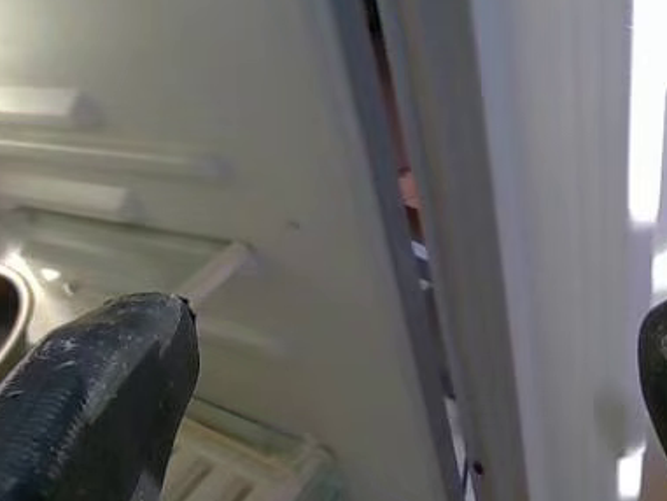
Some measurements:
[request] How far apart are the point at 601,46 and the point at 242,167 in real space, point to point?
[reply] 0.207 m
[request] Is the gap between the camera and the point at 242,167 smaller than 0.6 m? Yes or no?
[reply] yes
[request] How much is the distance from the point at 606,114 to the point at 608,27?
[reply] 0.026 m
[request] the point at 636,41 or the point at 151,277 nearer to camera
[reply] the point at 636,41
